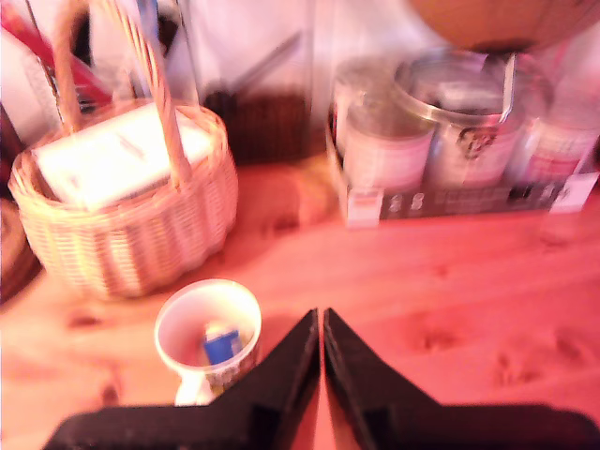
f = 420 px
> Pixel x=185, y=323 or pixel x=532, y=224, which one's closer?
Pretty sure it's pixel x=185, y=323.
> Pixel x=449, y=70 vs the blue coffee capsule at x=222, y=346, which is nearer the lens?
The blue coffee capsule at x=222, y=346 is nearer the lens.
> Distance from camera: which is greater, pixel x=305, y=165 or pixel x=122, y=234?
The more distant is pixel x=305, y=165.
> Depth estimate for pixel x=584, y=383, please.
It's about 38.2 cm away.
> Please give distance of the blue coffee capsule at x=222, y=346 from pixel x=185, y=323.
I get 4.5 cm.
